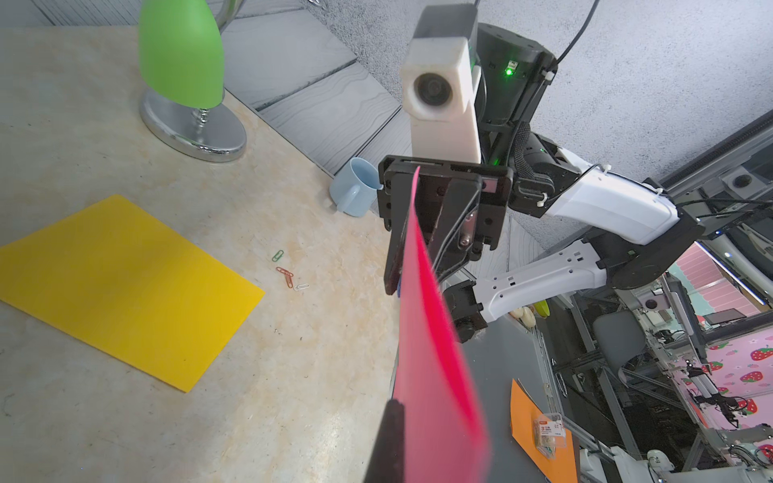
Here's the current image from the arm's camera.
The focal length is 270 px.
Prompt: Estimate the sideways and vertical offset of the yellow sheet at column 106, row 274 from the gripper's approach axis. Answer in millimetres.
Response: Left by 312 millimetres / down by 59 millimetres

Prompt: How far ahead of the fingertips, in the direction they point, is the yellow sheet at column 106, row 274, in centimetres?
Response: 18.9 centimetres

